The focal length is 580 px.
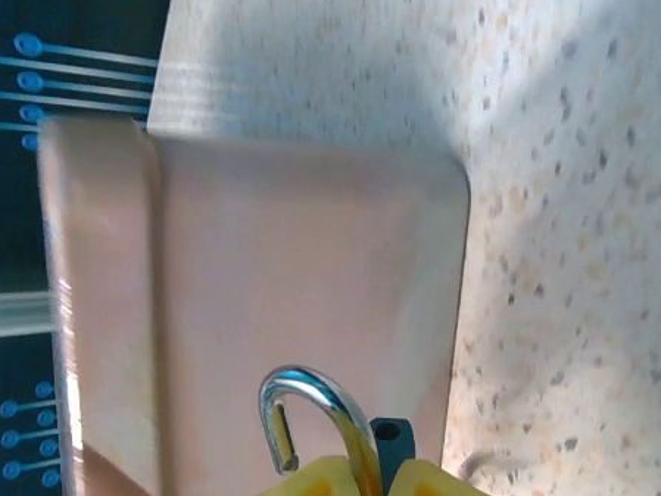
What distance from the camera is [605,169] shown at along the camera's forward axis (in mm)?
101

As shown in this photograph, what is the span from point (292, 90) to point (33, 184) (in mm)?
443

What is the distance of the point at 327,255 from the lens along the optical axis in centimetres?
11.6

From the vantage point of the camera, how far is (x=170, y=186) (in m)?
0.10

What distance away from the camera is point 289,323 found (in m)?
0.12

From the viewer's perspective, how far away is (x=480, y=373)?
133mm

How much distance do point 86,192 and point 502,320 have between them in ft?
0.28

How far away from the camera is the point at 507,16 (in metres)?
0.12

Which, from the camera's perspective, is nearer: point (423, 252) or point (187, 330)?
point (187, 330)

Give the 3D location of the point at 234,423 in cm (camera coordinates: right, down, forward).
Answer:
(-1.9, 3.5, 11.5)

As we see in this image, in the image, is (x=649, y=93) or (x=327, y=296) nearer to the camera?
(x=649, y=93)

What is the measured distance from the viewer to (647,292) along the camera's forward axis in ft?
0.31

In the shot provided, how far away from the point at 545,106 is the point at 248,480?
98 mm

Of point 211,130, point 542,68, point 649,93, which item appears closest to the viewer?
point 649,93

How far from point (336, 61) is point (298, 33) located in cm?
3.5

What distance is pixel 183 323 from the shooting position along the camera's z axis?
0.10 m

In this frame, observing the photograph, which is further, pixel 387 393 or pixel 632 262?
pixel 387 393

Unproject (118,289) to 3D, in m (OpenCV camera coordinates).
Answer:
(-0.035, 0.007, 0.097)

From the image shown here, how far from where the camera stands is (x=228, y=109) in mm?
300

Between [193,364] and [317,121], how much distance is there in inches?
4.83

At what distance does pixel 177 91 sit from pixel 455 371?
12.59 inches

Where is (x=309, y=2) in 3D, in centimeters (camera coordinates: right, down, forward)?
(-0.7, -8.7, 21.0)

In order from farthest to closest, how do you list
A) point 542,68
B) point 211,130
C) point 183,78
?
1. point 183,78
2. point 211,130
3. point 542,68
